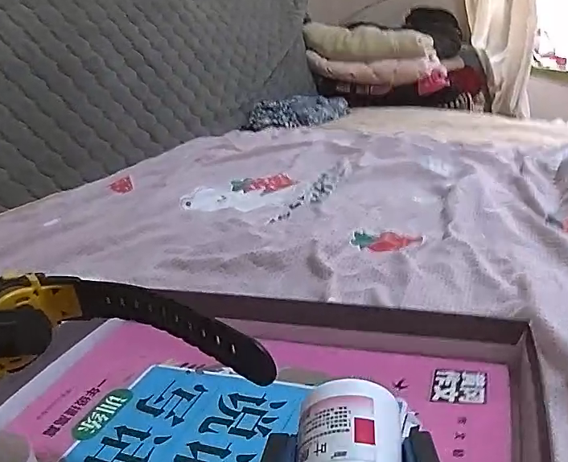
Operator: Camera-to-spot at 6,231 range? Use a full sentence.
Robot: The spot at 6,231 lies at roughly 61.9 cm from the camera.
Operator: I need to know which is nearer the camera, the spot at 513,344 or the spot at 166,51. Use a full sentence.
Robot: Of the spot at 513,344 and the spot at 166,51, the lower depth value goes to the spot at 513,344.
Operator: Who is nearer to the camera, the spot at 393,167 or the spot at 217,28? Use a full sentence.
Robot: Comparing the spot at 393,167 and the spot at 217,28, the smaller distance from the camera belongs to the spot at 393,167.
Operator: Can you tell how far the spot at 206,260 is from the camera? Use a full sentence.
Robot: Along the camera's viewing axis, the spot at 206,260 is 48.5 cm out.
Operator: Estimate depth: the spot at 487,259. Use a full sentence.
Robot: The spot at 487,259 appears at a camera distance of 44.3 cm.
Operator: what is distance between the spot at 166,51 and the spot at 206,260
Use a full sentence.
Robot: In the real scene, the spot at 166,51 and the spot at 206,260 are separated by 87.0 cm, point to point.
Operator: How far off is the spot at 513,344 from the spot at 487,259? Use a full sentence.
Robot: The estimated distance from the spot at 513,344 to the spot at 487,259 is 18.5 cm.
